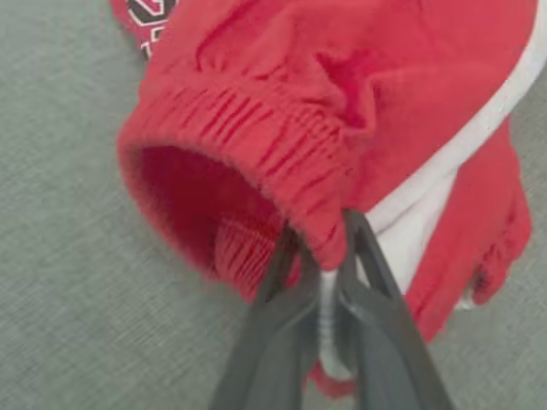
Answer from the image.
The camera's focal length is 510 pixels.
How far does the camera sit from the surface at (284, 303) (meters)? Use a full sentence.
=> The surface at (284, 303) has a depth from the camera of 0.080 m.
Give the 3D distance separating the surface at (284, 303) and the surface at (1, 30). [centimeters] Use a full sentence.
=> The segment joining the surface at (284, 303) and the surface at (1, 30) has a length of 21.3 cm.
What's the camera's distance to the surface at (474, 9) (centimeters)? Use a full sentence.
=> Along the camera's viewing axis, the surface at (474, 9) is 13.0 cm out.
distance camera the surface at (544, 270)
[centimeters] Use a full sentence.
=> Measured from the camera, the surface at (544, 270) is 17.6 cm away.
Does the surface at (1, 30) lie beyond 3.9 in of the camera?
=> yep
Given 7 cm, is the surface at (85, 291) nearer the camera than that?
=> nope
